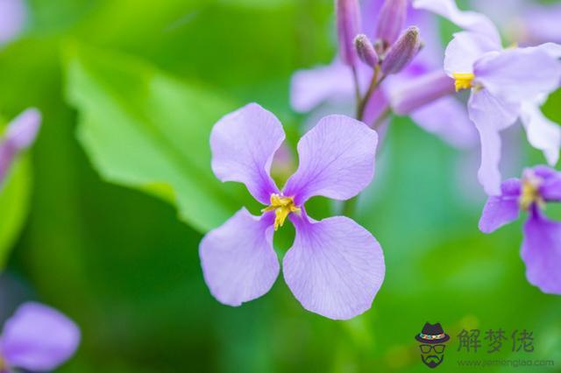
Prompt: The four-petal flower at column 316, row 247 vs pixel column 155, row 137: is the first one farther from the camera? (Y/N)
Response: N.

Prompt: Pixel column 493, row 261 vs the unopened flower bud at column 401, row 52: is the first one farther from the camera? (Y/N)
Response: Y.

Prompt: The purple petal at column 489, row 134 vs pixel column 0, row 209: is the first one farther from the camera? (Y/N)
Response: N.

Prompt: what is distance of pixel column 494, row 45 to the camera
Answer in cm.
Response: 18.4 cm.

